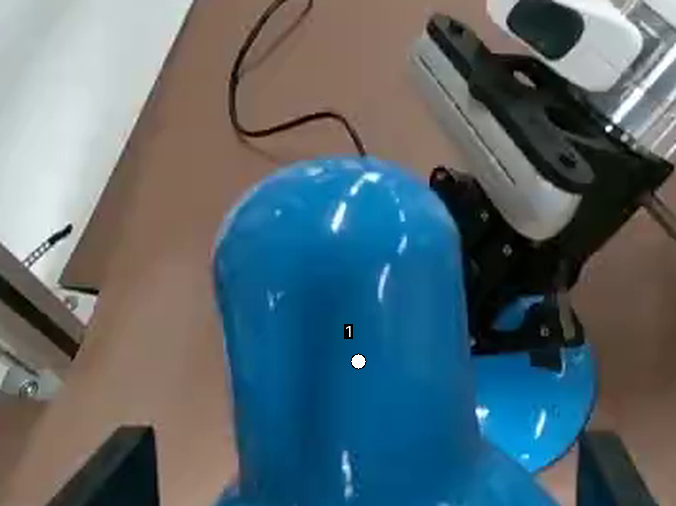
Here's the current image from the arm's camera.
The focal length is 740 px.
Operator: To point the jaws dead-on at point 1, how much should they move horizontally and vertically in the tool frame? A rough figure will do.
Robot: 1 mm to the left and 24 mm up in the tool frame.
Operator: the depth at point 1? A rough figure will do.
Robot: Looks like 134 mm.
